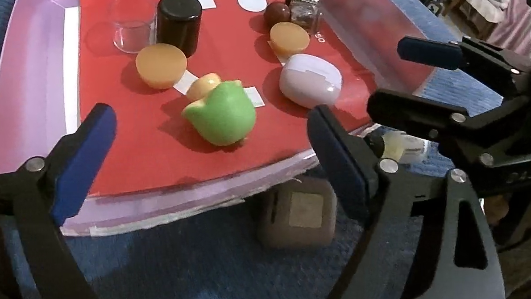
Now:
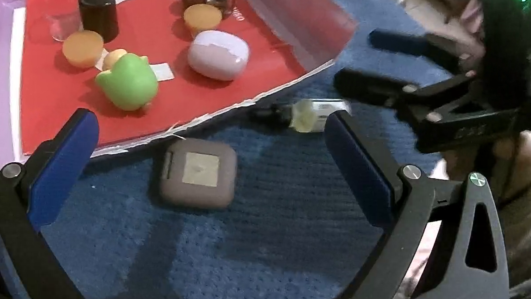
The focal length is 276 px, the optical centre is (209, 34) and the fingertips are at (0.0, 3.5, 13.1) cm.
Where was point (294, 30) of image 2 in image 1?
[370, 55]
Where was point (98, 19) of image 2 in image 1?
[180, 32]
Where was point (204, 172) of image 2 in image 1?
[310, 213]
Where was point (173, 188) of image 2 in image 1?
[278, 232]
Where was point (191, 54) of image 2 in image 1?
[285, 80]
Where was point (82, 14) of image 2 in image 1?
[160, 24]
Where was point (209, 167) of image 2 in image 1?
[314, 208]
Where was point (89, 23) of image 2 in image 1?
[168, 36]
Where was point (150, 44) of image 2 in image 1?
[234, 64]
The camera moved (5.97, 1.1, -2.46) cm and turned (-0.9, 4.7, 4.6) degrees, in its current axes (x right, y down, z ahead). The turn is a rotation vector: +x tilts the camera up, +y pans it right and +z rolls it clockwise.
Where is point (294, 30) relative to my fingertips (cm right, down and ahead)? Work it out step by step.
Match in image 1: (370, 55)
Lens distortion: too large to triangulate
Estimated depth ≈ 29.7 cm
Right of the camera ≈ 9.4 cm
Down from the camera ≈ -0.4 cm
From the fingertips = (right, down, depth) − fingertips = (9.4, -0.4, 29.7) − (0.0, 3.5, 13.1) = (9.4, -3.9, 16.6) cm
Between the fingers? no
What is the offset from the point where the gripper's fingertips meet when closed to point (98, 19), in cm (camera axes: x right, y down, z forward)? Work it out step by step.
Match in image 1: (180, 32)
Lens distortion: too large to triangulate
Estimated depth ≈ 23.0 cm
Right of the camera ≈ -9.8 cm
Down from the camera ≈ -1.3 cm
From the fingertips = (right, down, depth) − fingertips = (-9.8, -1.3, 23.0) − (0.0, 3.5, 13.1) = (-9.8, -4.8, 9.9) cm
Between the fingers? no
